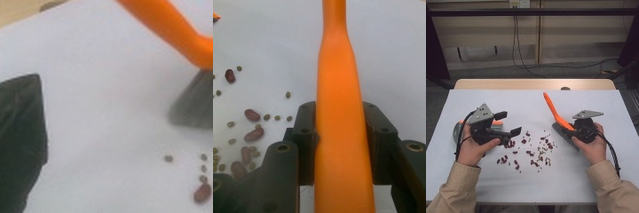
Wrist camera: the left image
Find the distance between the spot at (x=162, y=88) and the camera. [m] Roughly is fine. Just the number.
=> 0.36
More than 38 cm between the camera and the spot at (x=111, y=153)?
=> No
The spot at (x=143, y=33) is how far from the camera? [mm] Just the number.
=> 427
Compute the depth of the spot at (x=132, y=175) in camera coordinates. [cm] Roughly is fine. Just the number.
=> 29
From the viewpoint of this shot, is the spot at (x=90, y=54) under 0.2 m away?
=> No
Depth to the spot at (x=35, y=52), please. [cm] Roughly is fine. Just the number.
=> 40
